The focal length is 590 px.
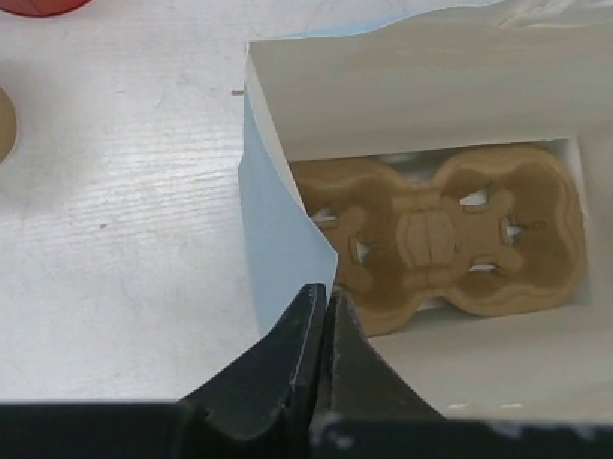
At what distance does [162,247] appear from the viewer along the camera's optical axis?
38.9cm

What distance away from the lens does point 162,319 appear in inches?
15.32

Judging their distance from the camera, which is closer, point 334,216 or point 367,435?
point 367,435

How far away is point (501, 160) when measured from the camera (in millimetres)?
372

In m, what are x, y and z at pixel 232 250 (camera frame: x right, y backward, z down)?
(-0.048, -0.395, 0.014)

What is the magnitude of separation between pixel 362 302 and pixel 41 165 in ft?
0.721

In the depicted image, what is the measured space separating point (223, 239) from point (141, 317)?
7.3 centimetres

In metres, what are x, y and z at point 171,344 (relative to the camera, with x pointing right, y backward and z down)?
(-0.088, -0.390, 0.075)

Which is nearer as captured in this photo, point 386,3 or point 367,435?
point 367,435

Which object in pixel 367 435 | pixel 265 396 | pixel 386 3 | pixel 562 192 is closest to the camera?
pixel 367 435

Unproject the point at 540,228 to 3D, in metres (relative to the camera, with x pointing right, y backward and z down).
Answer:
(0.156, -0.381, -0.001)

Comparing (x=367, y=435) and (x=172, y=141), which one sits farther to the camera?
(x=172, y=141)

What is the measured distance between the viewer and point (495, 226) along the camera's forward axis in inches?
15.22

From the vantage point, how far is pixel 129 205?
1.270 feet

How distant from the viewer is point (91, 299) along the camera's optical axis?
384mm

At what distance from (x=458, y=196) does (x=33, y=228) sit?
27.2cm

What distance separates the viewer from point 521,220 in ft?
1.274

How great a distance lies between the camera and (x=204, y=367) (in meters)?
0.392

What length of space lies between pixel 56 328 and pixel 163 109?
0.155 meters

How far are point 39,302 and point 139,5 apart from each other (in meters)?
0.201

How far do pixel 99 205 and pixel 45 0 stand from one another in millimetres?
125

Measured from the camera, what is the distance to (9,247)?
37.9 cm

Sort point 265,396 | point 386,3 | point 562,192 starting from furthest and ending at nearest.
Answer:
point 386,3 → point 562,192 → point 265,396
